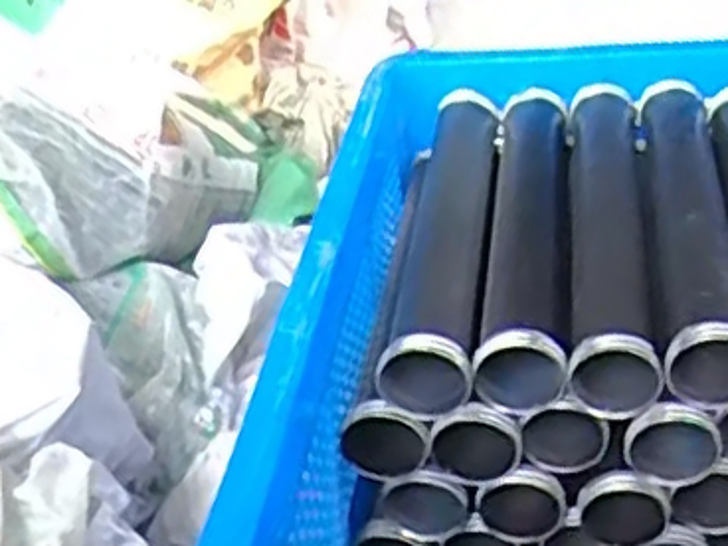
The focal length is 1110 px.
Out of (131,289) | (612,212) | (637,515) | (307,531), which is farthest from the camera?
(131,289)

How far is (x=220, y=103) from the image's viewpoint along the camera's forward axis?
1.70m

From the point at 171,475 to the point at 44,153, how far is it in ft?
1.04

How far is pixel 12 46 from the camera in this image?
981mm

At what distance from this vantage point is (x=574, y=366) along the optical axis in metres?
0.68

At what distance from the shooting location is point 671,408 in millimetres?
668

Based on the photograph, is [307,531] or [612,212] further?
[612,212]

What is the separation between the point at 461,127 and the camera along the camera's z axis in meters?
0.92

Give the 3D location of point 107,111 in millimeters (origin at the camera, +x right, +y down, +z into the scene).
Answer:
(-230, -146, 1033)

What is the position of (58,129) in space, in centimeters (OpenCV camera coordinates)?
(-27.1, -12.9, 102.7)

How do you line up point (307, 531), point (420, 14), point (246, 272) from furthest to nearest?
1. point (420, 14)
2. point (246, 272)
3. point (307, 531)

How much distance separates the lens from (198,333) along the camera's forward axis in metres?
1.07

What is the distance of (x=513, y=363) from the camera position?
690 mm

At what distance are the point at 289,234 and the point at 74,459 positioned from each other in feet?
1.29

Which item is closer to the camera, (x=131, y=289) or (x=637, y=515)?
(x=637, y=515)

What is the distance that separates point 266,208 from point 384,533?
0.68 metres

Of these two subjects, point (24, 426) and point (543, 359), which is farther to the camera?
point (24, 426)

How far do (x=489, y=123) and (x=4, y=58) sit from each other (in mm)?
418

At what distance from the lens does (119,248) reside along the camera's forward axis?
1121mm

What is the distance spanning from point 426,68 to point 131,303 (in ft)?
1.28

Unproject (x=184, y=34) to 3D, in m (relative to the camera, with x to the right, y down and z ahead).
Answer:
(-0.264, -0.354, 1.680)

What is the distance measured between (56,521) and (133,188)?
1.221ft

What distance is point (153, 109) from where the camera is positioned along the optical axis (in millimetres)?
1093
